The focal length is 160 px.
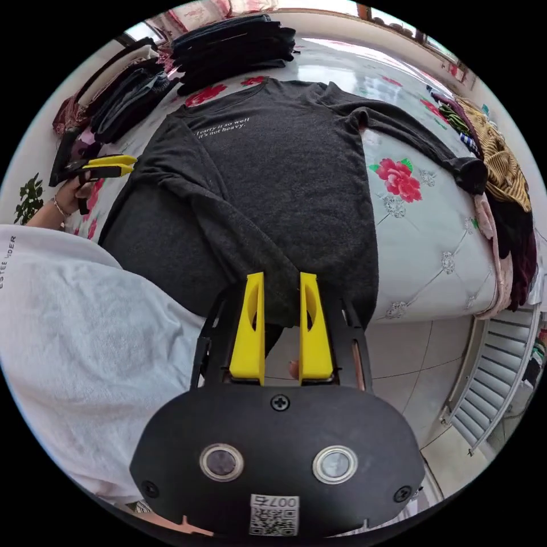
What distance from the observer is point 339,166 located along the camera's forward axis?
0.195 meters

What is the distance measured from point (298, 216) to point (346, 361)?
0.585ft

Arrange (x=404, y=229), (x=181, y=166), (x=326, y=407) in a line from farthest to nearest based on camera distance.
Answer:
(x=181, y=166) > (x=404, y=229) > (x=326, y=407)

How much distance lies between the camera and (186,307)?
22.8 cm

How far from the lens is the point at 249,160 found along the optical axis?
216 mm

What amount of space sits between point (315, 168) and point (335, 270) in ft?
0.506

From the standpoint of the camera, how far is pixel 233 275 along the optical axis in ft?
0.662

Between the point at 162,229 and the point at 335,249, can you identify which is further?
the point at 162,229

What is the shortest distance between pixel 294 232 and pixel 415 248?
179mm

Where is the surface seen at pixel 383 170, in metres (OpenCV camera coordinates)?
(0.175, -0.175, 0.186)

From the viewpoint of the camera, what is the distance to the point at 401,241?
7.02 inches

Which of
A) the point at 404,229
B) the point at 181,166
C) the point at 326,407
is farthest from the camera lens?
the point at 181,166

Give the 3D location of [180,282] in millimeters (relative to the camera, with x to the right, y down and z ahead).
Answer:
(-143, 5, 220)

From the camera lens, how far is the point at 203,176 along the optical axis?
22.1 centimetres

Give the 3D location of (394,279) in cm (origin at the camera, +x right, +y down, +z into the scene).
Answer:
(16.2, 0.1, 18.1)

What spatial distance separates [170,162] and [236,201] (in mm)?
207

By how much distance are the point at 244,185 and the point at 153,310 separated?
0.756ft

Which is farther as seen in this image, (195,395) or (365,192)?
(365,192)

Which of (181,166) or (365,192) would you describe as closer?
(365,192)

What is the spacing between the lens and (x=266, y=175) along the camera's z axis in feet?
0.689

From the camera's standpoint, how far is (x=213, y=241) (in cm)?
20.0

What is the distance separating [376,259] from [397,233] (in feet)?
0.193

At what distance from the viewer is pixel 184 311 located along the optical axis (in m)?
0.226
